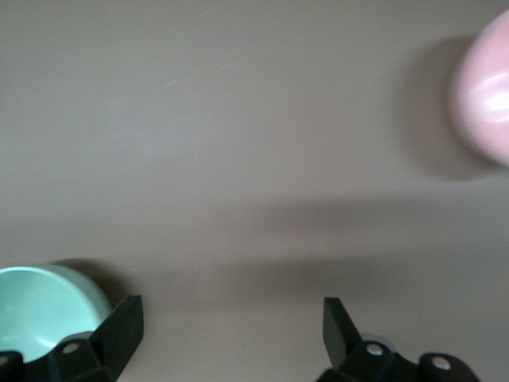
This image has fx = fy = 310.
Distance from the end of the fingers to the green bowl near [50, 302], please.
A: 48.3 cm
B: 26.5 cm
B
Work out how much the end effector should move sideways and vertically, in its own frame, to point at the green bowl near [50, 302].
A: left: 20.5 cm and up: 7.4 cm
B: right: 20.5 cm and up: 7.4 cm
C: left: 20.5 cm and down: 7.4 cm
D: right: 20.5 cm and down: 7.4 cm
C
